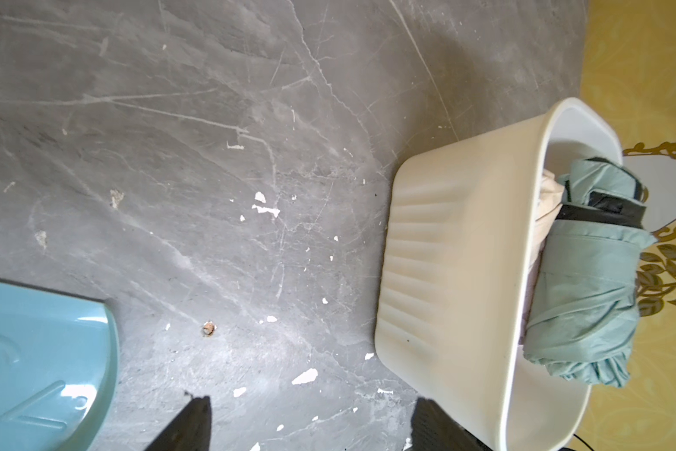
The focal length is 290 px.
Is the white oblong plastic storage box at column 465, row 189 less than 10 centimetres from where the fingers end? no
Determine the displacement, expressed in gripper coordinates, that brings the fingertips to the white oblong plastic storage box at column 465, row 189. right 11.8 centimetres / up 2.9 centimetres / forward 15.0 centimetres
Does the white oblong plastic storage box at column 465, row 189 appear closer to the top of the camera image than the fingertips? yes
